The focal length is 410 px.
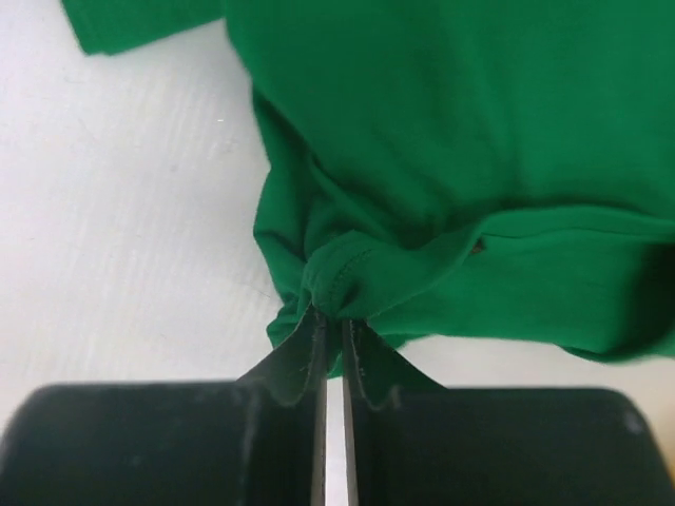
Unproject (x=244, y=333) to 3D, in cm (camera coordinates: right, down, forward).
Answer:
(-4.4, 3.4, 18.9)

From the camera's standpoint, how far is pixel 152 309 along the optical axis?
0.608 feet

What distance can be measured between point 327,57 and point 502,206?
9.1 cm

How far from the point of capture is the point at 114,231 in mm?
176

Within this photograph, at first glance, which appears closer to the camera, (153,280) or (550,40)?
(550,40)

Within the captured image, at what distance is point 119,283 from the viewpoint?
0.597 ft

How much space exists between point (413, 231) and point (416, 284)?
0.081 ft

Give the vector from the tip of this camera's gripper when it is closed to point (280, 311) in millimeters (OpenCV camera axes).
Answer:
(-25, 6, 34)

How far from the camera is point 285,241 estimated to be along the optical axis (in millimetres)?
169

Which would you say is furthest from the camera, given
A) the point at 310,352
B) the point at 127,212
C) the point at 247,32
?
the point at 127,212

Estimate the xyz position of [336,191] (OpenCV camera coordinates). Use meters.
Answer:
(-0.001, -0.027, 0.163)

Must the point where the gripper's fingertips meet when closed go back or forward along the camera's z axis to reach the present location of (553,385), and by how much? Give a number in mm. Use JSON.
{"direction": "back", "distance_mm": 116}

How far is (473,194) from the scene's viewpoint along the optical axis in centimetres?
16.7

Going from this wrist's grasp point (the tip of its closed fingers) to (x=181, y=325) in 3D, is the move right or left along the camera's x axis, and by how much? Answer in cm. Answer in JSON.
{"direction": "left", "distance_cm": 7.0}

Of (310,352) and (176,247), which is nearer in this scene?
(310,352)

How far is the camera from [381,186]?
0.165 meters

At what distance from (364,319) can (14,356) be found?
6.93 inches

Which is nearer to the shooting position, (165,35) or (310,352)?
(310,352)

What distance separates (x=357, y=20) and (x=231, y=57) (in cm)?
5.0

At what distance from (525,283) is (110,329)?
18.8cm

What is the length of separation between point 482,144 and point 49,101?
0.173 meters

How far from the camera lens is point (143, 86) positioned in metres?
0.162

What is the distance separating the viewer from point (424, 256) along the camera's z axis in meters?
0.165

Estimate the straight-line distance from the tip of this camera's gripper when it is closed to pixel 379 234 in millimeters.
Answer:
37

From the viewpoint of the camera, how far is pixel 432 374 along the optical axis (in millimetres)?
198

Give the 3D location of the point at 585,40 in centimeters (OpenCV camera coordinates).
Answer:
(9.2, -8.2, 15.2)

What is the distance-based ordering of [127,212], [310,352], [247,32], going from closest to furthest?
1. [310,352]
2. [247,32]
3. [127,212]
